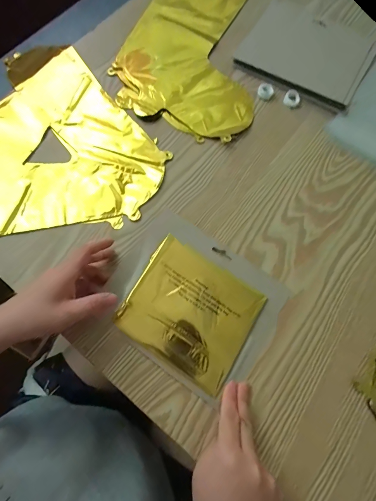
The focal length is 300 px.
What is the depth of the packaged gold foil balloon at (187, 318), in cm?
35.7
